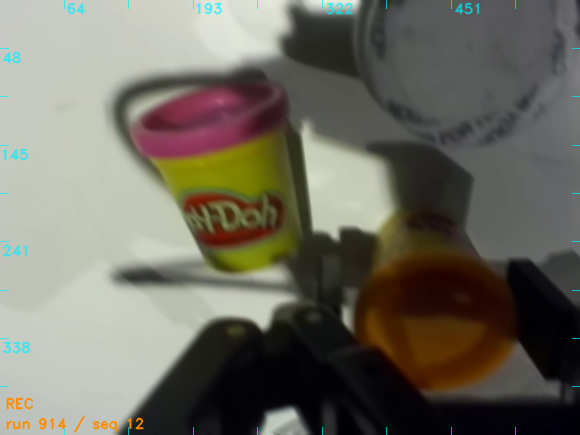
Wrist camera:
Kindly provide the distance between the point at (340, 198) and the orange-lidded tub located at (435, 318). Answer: Roughly 67 millimeters.
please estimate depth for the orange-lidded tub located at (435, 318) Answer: Somewhere near 150 millimeters.
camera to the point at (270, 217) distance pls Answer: Maybe 168 millimeters.
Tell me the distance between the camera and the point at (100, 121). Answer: Approximately 203 millimeters.
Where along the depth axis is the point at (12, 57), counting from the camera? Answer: I'd estimate 198 millimeters.
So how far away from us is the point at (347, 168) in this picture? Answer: The depth is 194 millimeters.
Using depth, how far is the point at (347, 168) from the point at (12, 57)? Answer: Just about 133 millimeters.
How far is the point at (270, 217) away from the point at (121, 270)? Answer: Around 96 millimeters.
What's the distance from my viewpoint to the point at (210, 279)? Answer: About 225 millimeters from the camera.
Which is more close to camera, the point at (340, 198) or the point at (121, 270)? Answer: The point at (340, 198), it seems.
